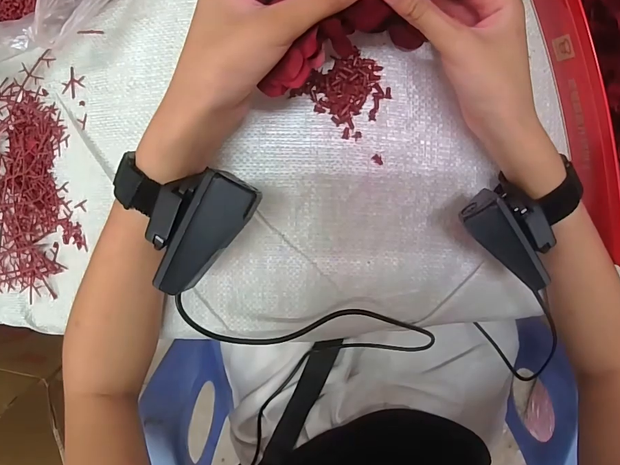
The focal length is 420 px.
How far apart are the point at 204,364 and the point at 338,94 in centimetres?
36.6

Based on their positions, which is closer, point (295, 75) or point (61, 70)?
point (295, 75)

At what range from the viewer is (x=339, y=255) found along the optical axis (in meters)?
0.303

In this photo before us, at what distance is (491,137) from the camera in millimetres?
233

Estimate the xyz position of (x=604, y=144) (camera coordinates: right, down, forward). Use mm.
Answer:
(205, -63, 237)

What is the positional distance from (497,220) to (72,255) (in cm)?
30.6

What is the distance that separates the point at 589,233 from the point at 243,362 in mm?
350

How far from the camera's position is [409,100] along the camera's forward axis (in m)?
0.283

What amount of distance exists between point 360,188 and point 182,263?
0.138m

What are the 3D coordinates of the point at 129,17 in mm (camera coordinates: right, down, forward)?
(-132, -161, 264)

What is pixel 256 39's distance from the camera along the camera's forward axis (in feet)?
0.625

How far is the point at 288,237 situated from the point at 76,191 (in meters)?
0.167

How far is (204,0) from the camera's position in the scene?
19.8 cm

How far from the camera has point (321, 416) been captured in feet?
1.367

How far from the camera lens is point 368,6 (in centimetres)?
20.8

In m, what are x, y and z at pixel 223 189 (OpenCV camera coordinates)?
(-0.043, -0.022, 0.207)

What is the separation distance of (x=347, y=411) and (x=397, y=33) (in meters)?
0.361

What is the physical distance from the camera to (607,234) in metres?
0.257

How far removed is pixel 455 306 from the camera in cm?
30.9
